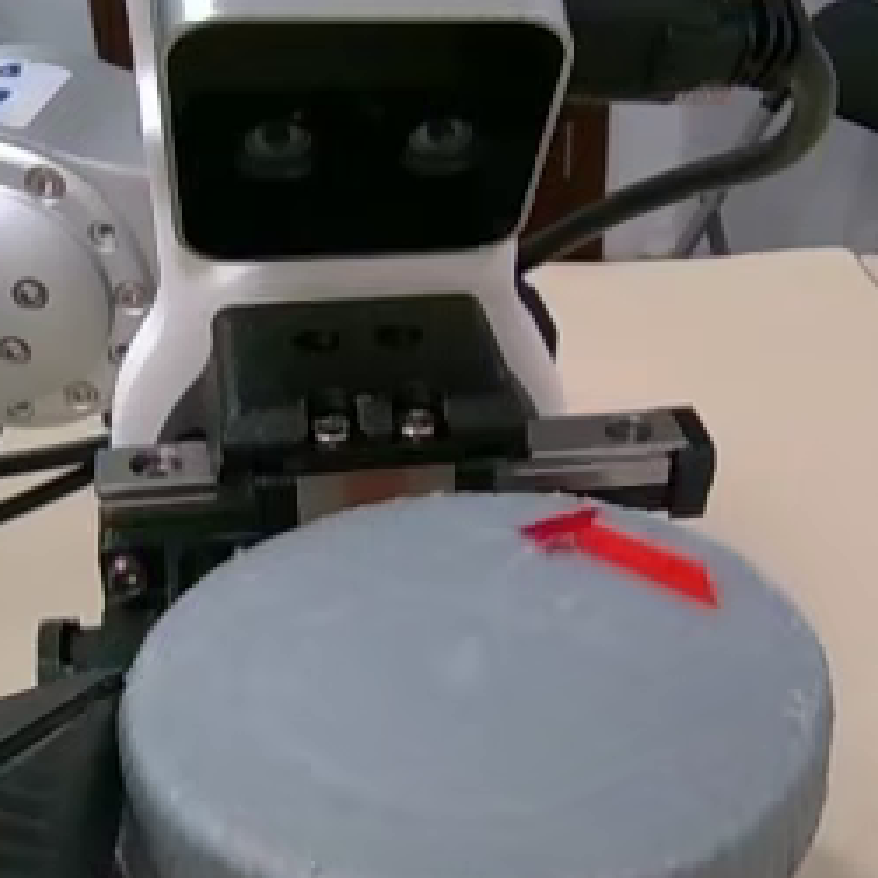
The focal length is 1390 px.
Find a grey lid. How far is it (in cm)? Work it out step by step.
Position in the image: (452, 771)
Edges: (124, 755), (827, 755)
Size in the image = 827 - 124 = 703 px
True size: about 4.5 cm
Distance from the camera = focal length * true size / size in the image = 1390 * 4.5 / 703 = 8.9 cm
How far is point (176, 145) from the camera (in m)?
0.150
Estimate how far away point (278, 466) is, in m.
0.165
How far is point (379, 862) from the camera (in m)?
0.078
